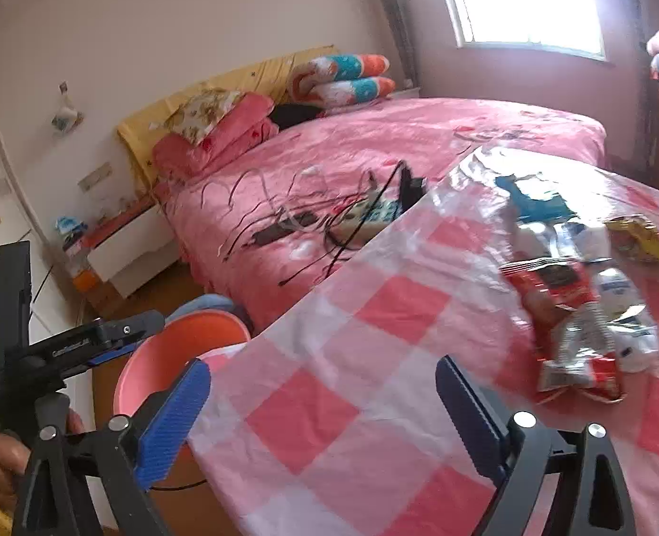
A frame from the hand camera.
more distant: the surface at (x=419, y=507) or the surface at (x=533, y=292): the surface at (x=533, y=292)
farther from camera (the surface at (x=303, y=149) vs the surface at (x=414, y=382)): the surface at (x=303, y=149)
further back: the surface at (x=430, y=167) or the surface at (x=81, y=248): the surface at (x=81, y=248)
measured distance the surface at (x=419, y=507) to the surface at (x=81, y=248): 187.9 centimetres
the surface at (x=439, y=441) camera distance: 12.7 centimetres
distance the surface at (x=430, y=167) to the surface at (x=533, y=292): 58.4 centimetres
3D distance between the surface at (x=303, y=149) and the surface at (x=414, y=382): 116.9 centimetres
